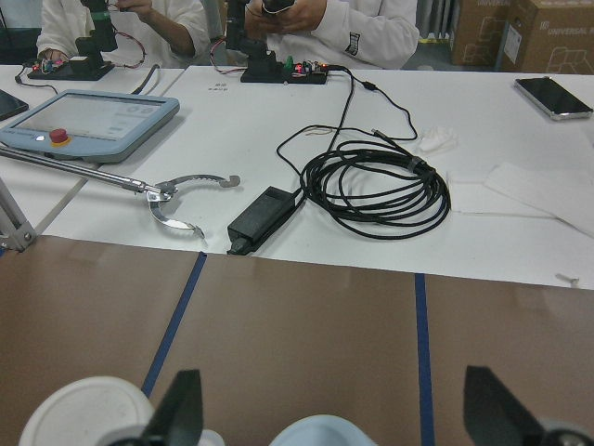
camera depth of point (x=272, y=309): 426 mm
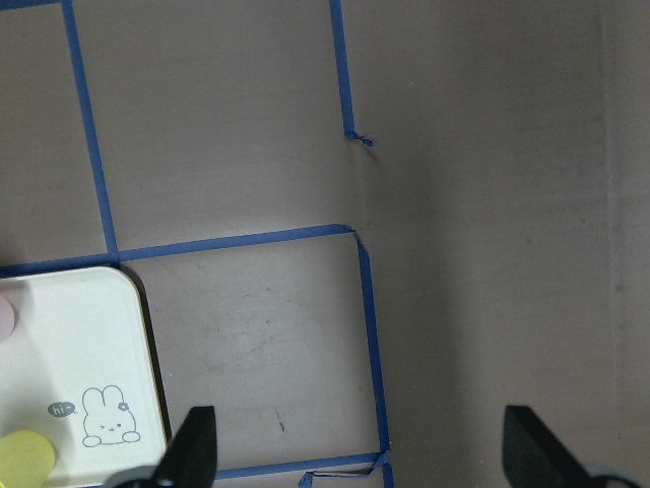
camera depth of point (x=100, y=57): 427 mm
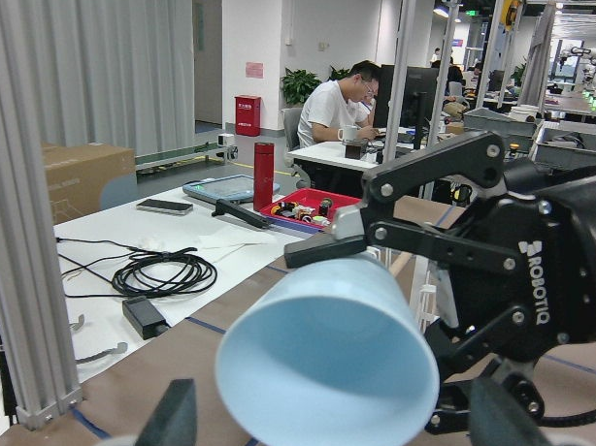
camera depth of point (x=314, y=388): 234 mm
